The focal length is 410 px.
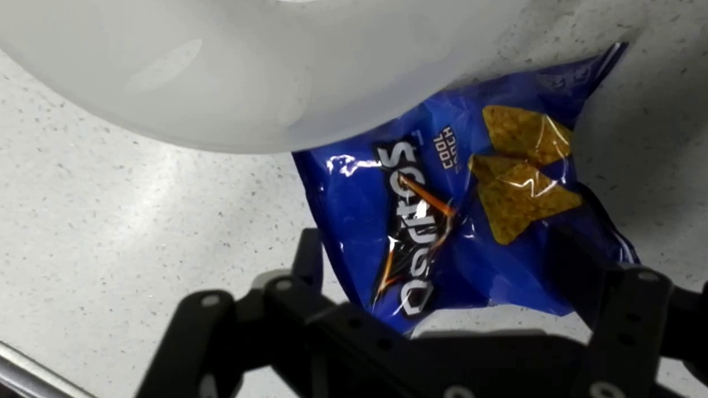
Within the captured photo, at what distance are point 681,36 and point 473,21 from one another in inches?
4.95

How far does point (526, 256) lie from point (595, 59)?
3.55 inches

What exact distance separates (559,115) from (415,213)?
0.237ft

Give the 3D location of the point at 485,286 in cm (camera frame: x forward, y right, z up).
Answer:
(20.0, 6.3, -4.2)

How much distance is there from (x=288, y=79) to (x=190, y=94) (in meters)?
0.040

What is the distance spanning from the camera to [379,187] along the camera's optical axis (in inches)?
7.55

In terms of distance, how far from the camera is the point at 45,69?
0.131 meters

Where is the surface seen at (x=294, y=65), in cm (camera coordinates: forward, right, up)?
(18.0, -2.6, 5.8)

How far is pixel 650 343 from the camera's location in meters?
0.081

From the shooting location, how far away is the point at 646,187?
0.676 ft

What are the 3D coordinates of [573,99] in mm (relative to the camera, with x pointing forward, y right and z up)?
(171, 91, 41)

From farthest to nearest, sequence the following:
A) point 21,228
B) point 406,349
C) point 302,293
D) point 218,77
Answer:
1. point 21,228
2. point 218,77
3. point 302,293
4. point 406,349

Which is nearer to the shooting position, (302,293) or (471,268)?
(302,293)

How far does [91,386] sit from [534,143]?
35.2 centimetres

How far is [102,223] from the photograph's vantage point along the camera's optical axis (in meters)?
0.257

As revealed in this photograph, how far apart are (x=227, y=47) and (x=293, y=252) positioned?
121 mm

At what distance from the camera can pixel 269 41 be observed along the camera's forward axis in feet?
0.624

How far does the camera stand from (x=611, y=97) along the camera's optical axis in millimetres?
192

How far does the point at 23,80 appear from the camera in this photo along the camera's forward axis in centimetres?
22.7

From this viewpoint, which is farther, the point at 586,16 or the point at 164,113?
the point at 586,16

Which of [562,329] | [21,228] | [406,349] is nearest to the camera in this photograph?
[406,349]

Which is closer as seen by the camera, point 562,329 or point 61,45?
point 61,45

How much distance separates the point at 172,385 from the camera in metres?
0.079
